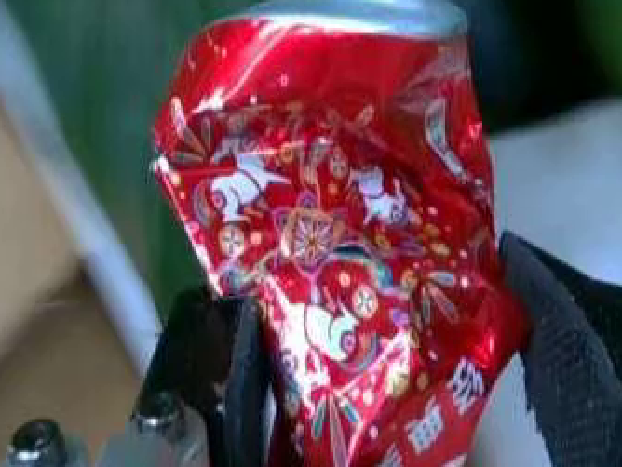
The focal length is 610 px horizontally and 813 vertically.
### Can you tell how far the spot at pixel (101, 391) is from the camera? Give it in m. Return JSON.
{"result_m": 0.756}

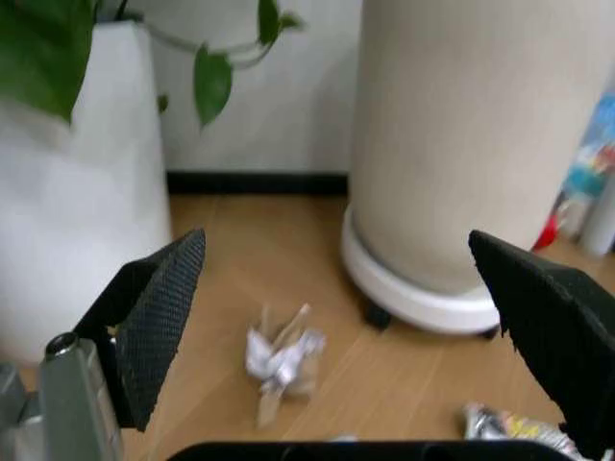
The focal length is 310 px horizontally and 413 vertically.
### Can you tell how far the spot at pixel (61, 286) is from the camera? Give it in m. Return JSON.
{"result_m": 0.499}

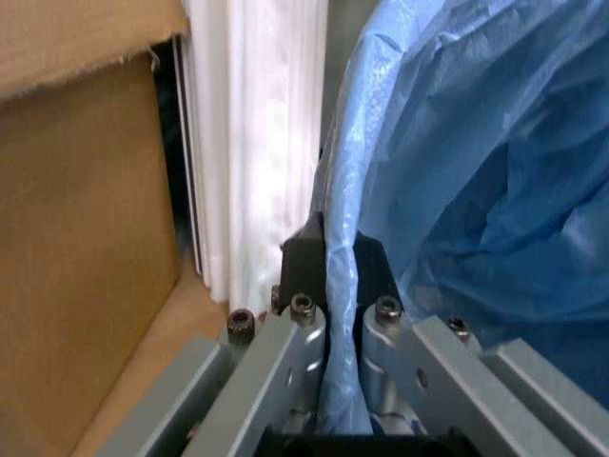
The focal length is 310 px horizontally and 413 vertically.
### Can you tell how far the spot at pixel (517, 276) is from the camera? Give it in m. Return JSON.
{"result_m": 0.230}

